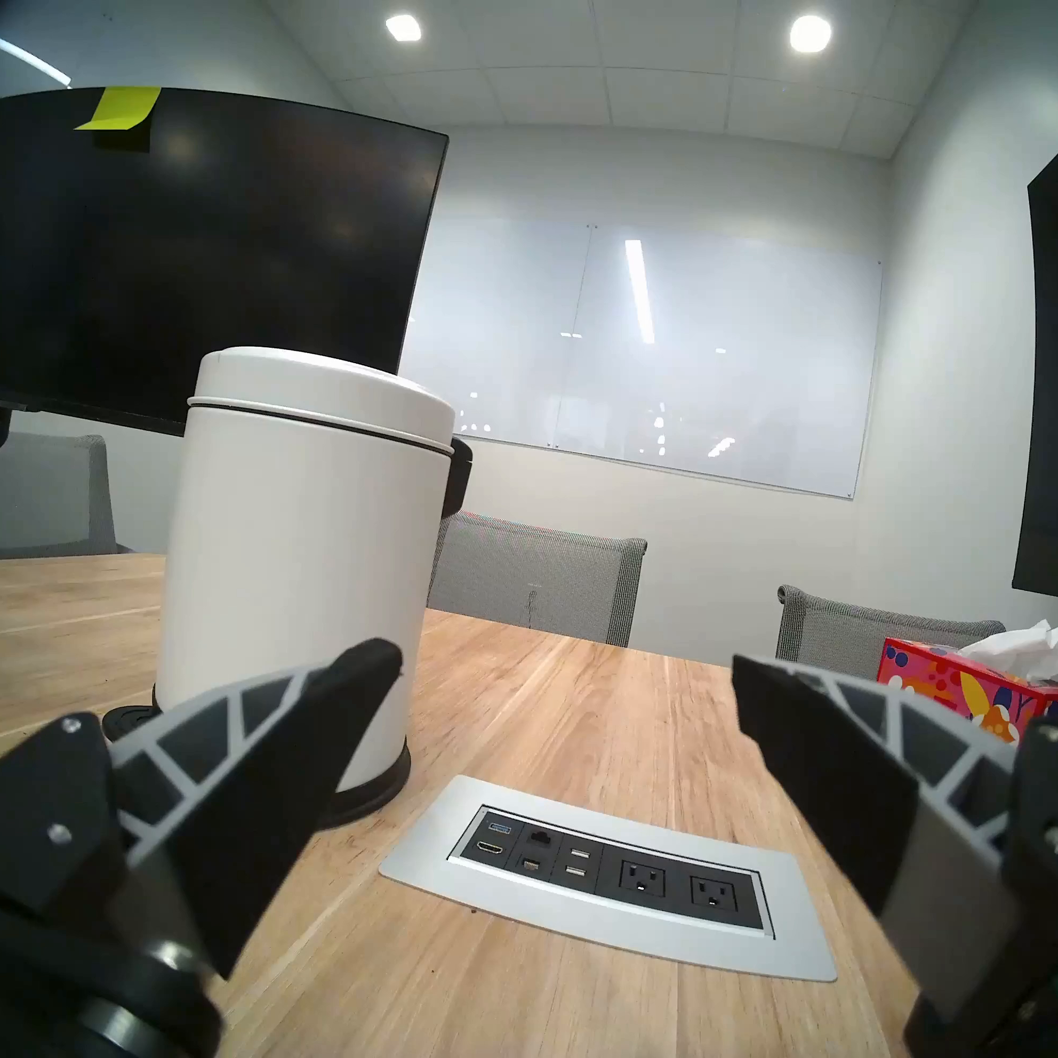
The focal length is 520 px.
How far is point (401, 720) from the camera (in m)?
0.34
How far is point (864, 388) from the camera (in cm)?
237.2
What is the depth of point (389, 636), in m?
0.31
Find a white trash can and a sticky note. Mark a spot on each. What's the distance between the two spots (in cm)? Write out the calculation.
White trash can: at (315, 461), depth: about 26.3 cm
Sticky note: at (121, 108), depth: about 39.8 cm
Gap across the image: about 51.9 cm
Depth gap = 39.8 - 26.3 = 13.5 cm
Straight-line distance = sqrt(gap across the image^2 + depth gap^2) = sqrt(51.9^2 + 13.5^2) = 53.6 cm
